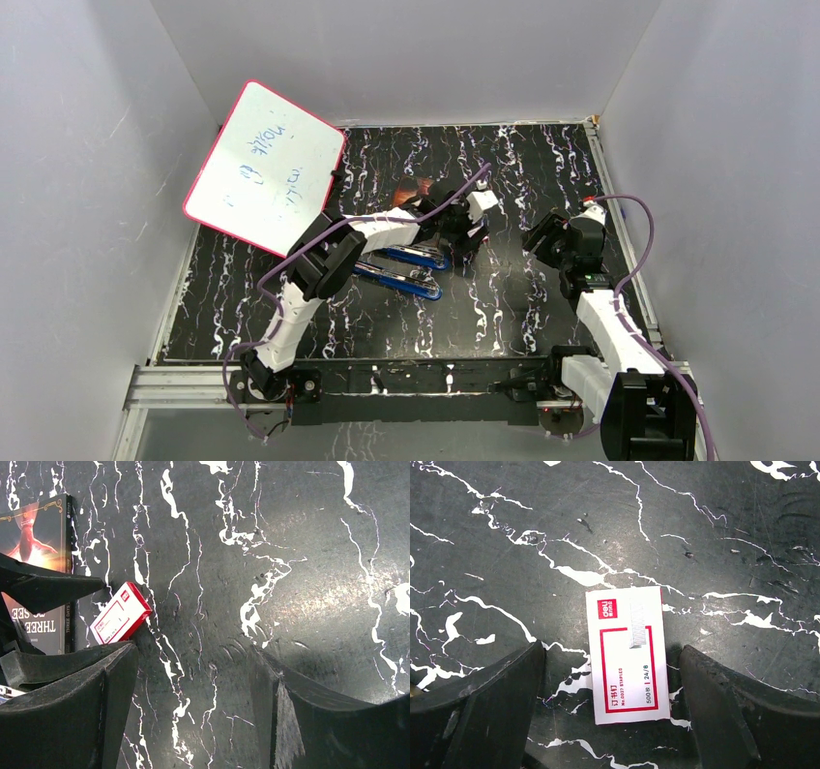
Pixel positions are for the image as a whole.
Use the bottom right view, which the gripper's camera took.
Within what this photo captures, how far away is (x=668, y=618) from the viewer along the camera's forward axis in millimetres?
154

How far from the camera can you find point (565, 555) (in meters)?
0.156

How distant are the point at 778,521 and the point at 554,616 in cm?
13.7

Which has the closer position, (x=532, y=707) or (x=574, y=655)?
(x=532, y=707)

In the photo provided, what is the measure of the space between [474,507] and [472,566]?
3.4 cm

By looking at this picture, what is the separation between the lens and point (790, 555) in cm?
15.6

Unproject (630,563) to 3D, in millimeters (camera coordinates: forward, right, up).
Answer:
(155, 8, 29)

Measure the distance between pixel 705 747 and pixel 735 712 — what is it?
3.6 centimetres

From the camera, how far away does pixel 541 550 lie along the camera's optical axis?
0.156m

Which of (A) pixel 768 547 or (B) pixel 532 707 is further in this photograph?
(A) pixel 768 547

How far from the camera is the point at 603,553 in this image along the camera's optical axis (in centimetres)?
15.6

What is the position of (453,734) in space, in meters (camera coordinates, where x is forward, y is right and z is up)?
(0.067, -0.040, -0.029)

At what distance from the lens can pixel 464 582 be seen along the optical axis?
0.155 metres

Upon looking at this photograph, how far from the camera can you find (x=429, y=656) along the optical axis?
0.500 feet

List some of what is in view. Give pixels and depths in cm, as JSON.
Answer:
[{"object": "staples", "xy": [638, 626], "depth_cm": 14.3}, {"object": "red-and-white staple box", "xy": [630, 685], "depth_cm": 14.1}]

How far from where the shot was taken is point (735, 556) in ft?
0.510
